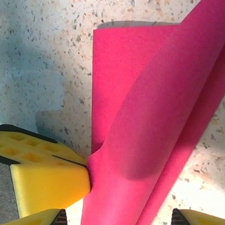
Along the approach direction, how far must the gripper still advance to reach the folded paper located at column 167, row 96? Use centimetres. About 2.1 cm, forward only.
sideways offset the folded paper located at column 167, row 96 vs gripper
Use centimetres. 1.8 cm right to line up with the folded paper located at column 167, row 96.
